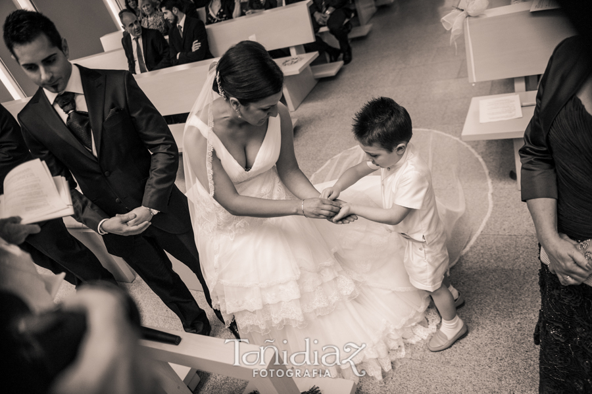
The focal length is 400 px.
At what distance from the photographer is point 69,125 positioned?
154 centimetres

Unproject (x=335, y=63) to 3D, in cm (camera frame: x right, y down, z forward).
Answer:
(52, -175, 527)

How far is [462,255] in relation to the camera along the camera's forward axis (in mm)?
2143

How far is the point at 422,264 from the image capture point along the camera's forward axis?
1.60m

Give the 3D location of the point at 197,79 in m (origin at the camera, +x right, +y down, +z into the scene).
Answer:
(-1.01, -1.20, 4.11)

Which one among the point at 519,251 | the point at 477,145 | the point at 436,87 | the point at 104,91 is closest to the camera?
the point at 104,91

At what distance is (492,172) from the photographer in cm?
267

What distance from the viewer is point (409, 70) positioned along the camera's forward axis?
4.50 meters

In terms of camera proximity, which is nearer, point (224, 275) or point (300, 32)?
point (224, 275)

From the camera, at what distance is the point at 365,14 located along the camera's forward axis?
6.86m

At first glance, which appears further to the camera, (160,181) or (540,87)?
(160,181)

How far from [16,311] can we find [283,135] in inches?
54.2

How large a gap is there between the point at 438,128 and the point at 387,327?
6.73 ft

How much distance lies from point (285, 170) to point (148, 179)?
583mm

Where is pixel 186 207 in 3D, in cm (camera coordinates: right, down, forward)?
(-52, 5, 190)

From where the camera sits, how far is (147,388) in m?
0.38

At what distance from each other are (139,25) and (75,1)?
341 cm

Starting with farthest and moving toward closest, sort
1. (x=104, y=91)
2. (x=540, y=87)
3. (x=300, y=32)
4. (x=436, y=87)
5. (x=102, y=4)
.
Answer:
(x=102, y=4)
(x=300, y=32)
(x=436, y=87)
(x=104, y=91)
(x=540, y=87)

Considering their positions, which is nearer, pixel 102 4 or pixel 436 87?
pixel 436 87

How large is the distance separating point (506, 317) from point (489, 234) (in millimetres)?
579

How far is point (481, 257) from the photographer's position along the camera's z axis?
2094 millimetres

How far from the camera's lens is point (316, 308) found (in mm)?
1672

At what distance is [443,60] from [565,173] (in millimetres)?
3834
